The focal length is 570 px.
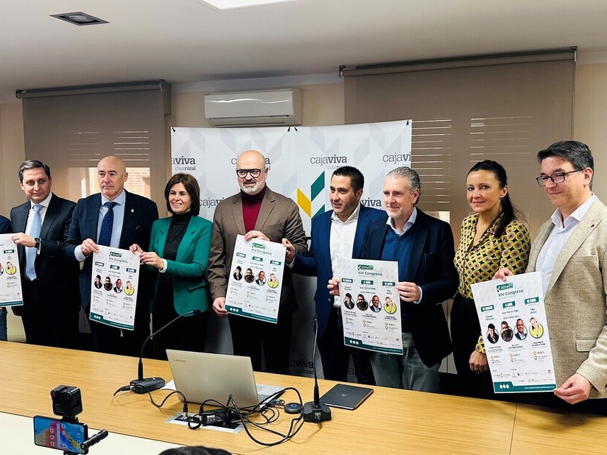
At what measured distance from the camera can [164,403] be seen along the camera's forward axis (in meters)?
2.35

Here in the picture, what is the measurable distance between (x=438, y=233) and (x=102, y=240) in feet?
7.61

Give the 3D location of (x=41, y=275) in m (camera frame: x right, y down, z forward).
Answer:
(-1.88, 0.35, 4.04)

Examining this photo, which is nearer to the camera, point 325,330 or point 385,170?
point 325,330

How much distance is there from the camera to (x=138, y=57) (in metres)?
4.32

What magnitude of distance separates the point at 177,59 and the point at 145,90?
45.6 inches

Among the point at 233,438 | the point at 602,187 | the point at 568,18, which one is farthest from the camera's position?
the point at 602,187

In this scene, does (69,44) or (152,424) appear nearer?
(152,424)

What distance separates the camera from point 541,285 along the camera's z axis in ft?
7.02

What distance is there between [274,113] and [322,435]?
334cm

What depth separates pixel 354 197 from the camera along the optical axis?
142 inches

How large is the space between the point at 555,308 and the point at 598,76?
8.92ft

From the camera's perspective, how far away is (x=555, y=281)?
7.44 ft

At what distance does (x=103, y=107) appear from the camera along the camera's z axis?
5623 mm

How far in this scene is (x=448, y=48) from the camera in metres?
4.11

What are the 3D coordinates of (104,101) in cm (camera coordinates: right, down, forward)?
(-198, -125, 561)

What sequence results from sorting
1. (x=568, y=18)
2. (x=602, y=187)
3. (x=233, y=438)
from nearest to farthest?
1. (x=233, y=438)
2. (x=568, y=18)
3. (x=602, y=187)

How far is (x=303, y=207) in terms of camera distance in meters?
4.56

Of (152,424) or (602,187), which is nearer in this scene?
(152,424)

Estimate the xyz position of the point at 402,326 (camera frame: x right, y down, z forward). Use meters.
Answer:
(0.55, 0.55, 3.18)

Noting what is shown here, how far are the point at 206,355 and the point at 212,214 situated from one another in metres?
2.80

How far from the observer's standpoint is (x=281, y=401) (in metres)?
2.36

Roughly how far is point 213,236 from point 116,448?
6.77ft
